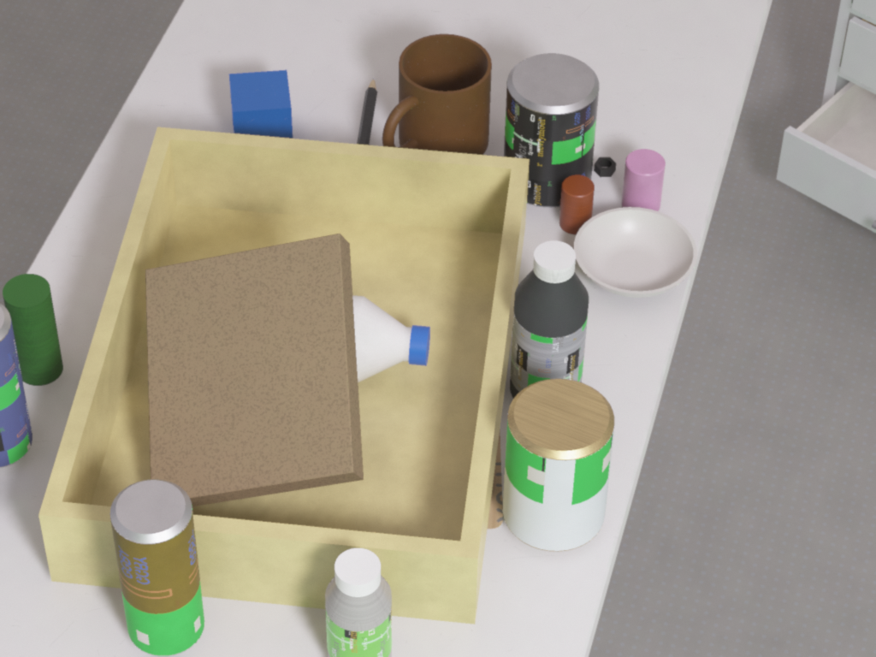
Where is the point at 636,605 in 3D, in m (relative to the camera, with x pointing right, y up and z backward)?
(0.236, -0.330, -2.619)

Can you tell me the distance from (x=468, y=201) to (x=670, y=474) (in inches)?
41.95

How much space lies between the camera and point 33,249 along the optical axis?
3020mm

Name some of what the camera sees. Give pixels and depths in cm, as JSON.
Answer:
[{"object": "bottle", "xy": [549, 320], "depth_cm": 158.7}, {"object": "box", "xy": [254, 371], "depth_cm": 157.5}]

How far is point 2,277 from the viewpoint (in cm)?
298.2

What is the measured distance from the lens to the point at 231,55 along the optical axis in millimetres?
1945

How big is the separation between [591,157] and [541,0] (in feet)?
0.85

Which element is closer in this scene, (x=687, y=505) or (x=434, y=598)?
(x=434, y=598)

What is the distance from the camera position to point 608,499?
1.60 metres

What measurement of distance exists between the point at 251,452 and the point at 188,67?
50.1cm

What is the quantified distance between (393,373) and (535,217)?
210 millimetres

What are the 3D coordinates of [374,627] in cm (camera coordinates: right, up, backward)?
(-4.2, -19.7, -144.8)

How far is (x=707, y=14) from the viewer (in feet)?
6.54

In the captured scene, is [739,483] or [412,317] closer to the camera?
[412,317]

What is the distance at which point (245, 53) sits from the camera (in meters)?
1.95

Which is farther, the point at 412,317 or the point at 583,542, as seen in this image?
the point at 412,317

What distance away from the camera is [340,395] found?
5.079ft

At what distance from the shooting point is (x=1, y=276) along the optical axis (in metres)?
2.98
